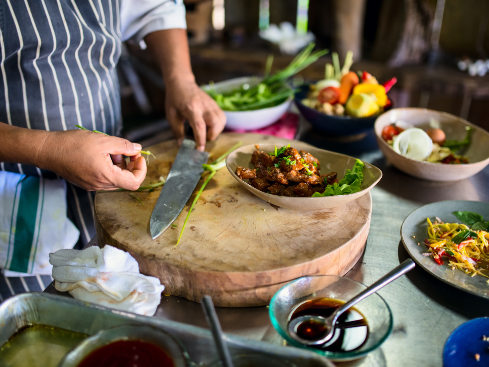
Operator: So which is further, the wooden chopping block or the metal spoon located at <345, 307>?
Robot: The wooden chopping block
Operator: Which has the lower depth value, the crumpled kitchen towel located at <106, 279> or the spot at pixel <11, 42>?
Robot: The crumpled kitchen towel located at <106, 279>
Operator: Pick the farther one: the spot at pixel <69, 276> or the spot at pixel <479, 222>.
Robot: The spot at pixel <479, 222>
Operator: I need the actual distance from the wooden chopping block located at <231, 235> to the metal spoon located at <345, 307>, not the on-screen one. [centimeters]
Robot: 19.4 centimeters
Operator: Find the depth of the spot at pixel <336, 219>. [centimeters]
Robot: 75.4 centimeters
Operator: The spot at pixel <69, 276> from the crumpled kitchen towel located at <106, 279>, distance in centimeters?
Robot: 5.3 centimeters
